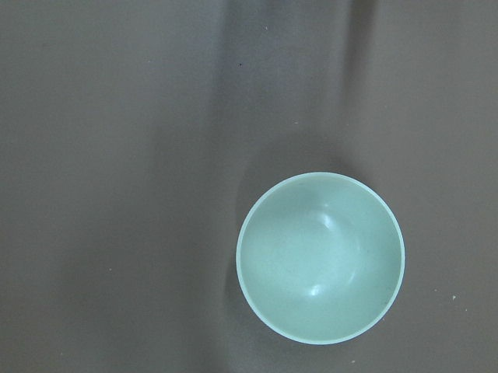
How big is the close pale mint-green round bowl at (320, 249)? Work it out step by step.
Real size: about 13.5 cm
Edges: (320, 172), (320, 343)
Size in the image = 343 - 172 = 171 px
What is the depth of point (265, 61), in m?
0.347
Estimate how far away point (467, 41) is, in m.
0.362
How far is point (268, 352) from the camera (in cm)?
33.4
